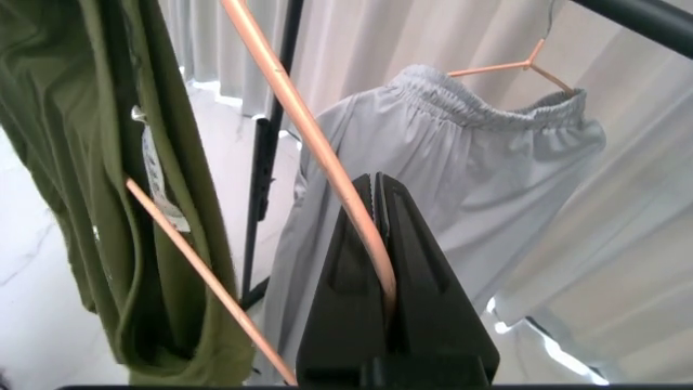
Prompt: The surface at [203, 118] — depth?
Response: 1.71 m

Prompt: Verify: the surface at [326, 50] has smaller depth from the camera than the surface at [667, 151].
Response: no

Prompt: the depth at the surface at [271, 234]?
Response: 1.39 m

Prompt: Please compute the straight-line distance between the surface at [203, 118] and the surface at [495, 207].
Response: 1.55 m

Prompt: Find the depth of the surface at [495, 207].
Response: 0.53 m

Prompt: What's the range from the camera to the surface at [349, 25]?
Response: 1.28 m

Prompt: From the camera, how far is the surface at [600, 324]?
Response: 1.20 m

